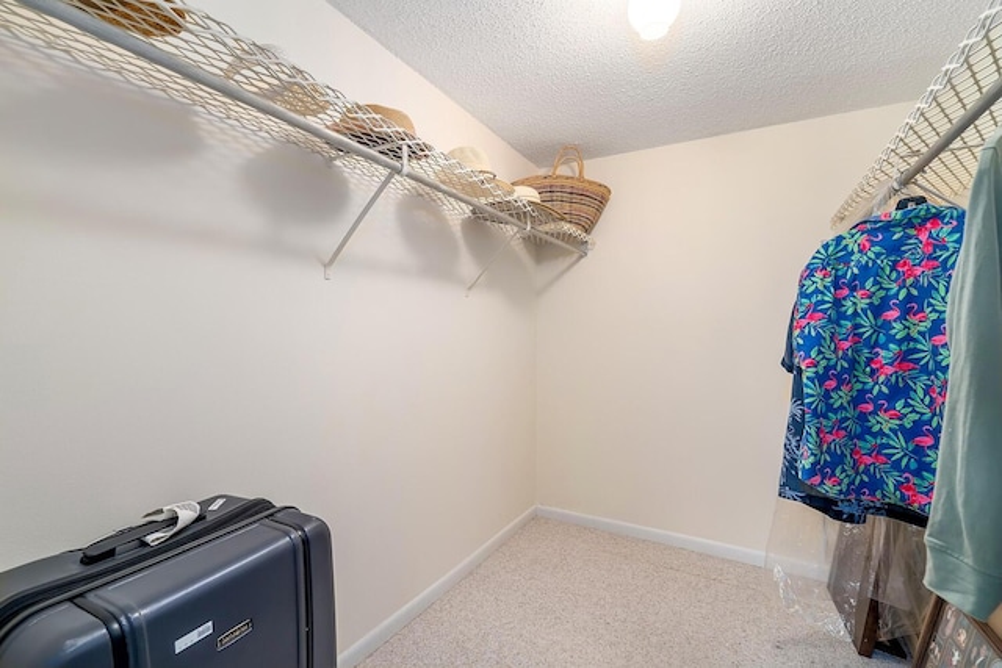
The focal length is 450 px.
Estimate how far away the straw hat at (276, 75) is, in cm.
93.7
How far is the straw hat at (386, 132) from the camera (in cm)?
117.2
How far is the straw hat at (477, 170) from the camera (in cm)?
149.5
